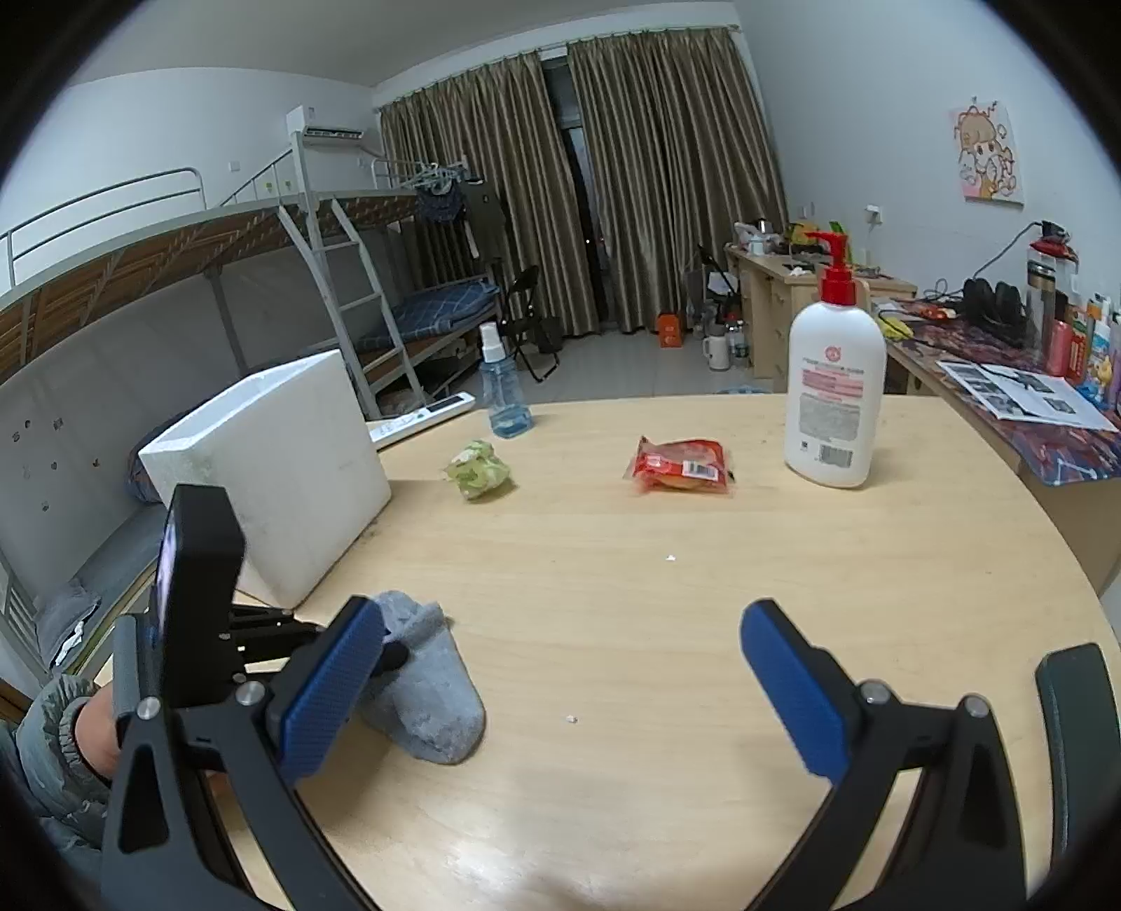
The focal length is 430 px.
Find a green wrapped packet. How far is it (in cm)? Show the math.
Location: (480, 471)
Endpoints: (461, 450), (494, 492)
Span in pixels = sqrt((494 - 461)^2 + (492 - 450)^2) = 53 px
True span: about 4.7 cm
Distance = focal length * true span / span in pixels = 430 * 4.7 / 53 = 38.1 cm
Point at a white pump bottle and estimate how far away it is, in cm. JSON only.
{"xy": [834, 393], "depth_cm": 26.3}
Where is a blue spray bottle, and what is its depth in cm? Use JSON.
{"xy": [505, 393], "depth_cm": 46.4}
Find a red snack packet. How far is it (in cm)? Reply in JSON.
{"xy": [678, 467], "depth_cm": 33.3}
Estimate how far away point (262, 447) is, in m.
0.264
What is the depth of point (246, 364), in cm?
207.8
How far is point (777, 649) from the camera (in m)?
0.087
